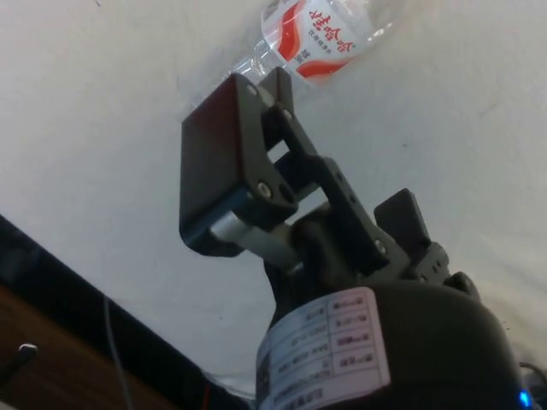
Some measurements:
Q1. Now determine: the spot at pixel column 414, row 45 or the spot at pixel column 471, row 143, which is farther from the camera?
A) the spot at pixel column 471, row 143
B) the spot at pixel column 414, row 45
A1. A

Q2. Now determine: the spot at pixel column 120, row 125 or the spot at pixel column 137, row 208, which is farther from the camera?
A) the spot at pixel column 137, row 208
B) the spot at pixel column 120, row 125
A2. A

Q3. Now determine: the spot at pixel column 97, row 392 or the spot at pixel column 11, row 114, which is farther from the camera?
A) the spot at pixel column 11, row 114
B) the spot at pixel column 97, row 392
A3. B

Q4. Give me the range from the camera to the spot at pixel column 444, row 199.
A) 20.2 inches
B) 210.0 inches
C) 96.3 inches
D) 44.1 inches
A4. A

